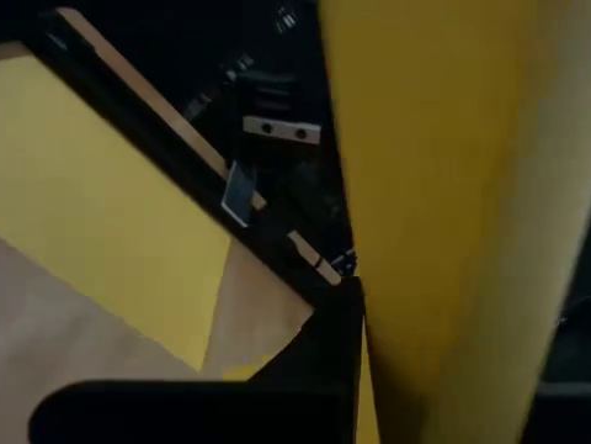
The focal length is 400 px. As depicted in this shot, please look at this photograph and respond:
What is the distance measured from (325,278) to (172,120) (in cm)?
35.3

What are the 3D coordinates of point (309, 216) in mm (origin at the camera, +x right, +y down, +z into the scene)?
(21, -8, 576)

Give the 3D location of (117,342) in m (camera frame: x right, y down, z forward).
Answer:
(-0.140, 0.095, 0.323)

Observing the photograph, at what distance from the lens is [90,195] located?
397 mm

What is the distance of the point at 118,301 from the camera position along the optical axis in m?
0.347

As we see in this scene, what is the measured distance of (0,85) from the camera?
0.386 meters

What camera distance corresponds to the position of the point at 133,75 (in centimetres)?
63.7

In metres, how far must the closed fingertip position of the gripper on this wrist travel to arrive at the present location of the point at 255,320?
0.408

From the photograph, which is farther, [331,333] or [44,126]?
[44,126]

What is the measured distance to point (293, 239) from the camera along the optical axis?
0.622m

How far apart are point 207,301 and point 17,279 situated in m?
0.189

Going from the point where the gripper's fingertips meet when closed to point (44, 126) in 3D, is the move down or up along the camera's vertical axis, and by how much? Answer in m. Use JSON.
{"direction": "up", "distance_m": 0.113}

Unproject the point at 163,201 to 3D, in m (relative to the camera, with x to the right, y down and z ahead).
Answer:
(-0.157, -0.024, 0.488)

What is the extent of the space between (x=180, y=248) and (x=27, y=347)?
8.14 inches

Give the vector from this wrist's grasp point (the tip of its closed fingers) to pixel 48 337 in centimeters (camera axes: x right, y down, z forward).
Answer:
(-18.6, 5.9, 17.4)

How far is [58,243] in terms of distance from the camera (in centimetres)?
33.4

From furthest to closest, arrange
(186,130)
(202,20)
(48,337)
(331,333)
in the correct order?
(202,20) > (186,130) > (48,337) > (331,333)

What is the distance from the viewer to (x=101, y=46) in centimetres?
60.3

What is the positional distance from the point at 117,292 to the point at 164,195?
17.5 cm

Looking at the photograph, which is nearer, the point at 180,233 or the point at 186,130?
the point at 180,233

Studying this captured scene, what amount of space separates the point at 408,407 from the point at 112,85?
1.825ft

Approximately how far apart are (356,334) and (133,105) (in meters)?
0.543

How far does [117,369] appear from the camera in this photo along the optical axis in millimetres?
308

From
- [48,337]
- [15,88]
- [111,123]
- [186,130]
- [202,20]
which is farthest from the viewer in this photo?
[202,20]

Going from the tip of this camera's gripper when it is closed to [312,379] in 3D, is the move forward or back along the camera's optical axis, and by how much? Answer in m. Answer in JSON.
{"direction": "back", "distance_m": 0.053}

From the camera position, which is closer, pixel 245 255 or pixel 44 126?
pixel 44 126

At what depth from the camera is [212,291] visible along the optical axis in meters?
0.461
